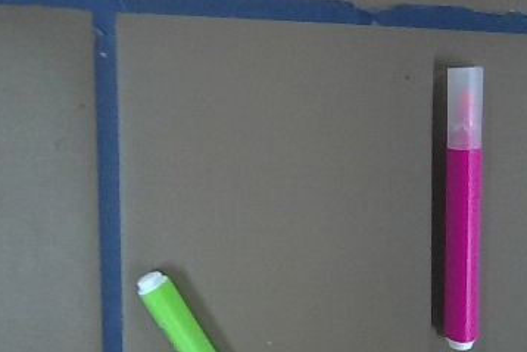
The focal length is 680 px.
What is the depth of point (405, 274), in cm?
34.2
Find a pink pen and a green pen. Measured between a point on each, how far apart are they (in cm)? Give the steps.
Pink pen: pixel (464, 96), depth ~ 31.8 cm
Green pen: pixel (162, 301), depth ~ 33.0 cm
Gap in the image plane ~ 17.3 cm
Depth gap = 33.0 - 31.8 = 1.2 cm
Straight-line distance = sqrt(gap in the image plane**2 + depth gap**2) = sqrt(17.3**2 + 1.2**2) = 17.3 cm
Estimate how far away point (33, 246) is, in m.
0.33
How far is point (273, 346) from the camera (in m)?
0.35
